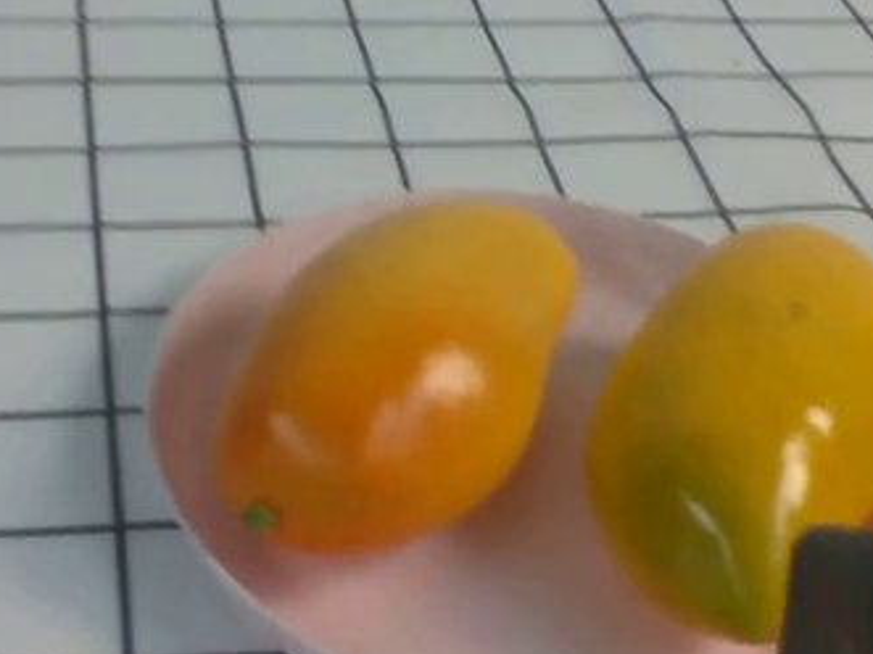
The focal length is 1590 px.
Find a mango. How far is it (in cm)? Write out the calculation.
Position in the image: (389, 381)
Opposite edges: (257, 329), (533, 421)
Span in the image = √((533 - 257)² + (421 - 329)²) = 291 px
Physical span ≈ 6.5 cm
Depth = focal length × physical span / span in the image = 1590 × 6.5 / 291 = 35.5 cm
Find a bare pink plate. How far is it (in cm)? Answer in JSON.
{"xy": [499, 631], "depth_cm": 35.3}
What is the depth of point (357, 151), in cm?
49.6
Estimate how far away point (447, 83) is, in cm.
52.8
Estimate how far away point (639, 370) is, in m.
0.35
